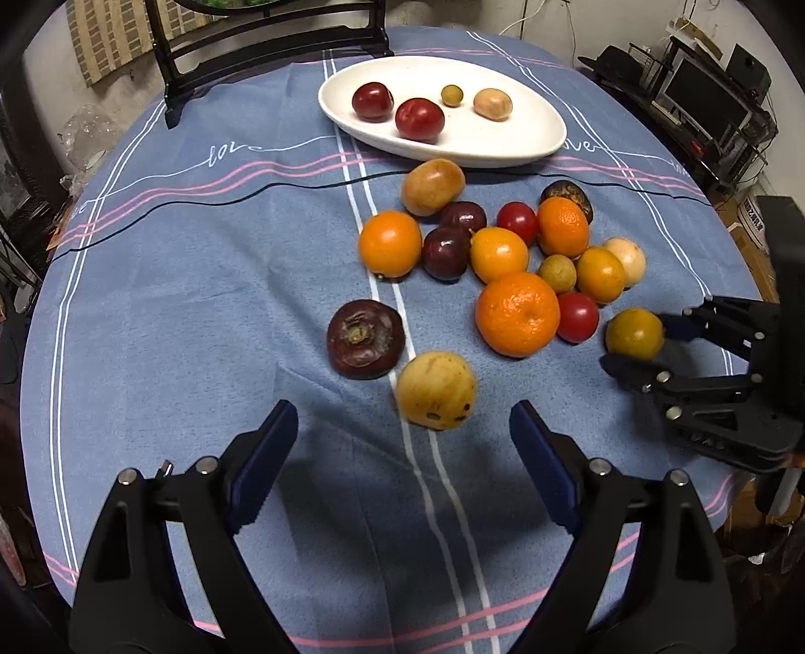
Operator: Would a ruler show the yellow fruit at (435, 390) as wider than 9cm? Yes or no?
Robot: no
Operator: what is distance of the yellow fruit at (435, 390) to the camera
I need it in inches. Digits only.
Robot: 5.1
